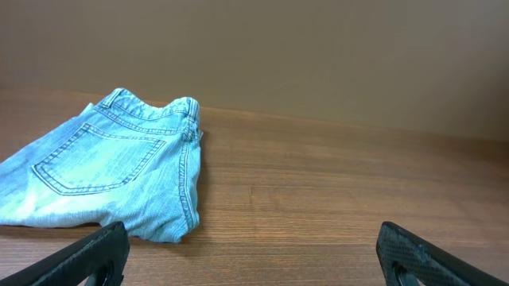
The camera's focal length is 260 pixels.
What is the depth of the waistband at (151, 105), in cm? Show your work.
Real size ≈ 15.5 cm
Opposite edges: (102, 99), (198, 112)
Size in pixels = √((198 − 102)² + (112 − 99)²) = 97 px
Depth = focal length × real size / size in pixels = 260 × 15.5 / 97 = 41.5 cm
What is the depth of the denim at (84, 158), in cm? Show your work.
Real size ≈ 23.0 cm
Opposite edges: (18, 151), (198, 171)
Size in pixels = √((198 − 18)² + (171 − 151)²) = 181 px
Depth = focal length × real size / size in pixels = 260 × 23.0 / 181 = 33.0 cm
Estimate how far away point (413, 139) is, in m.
0.662
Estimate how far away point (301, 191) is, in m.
0.402
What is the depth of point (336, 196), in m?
0.406
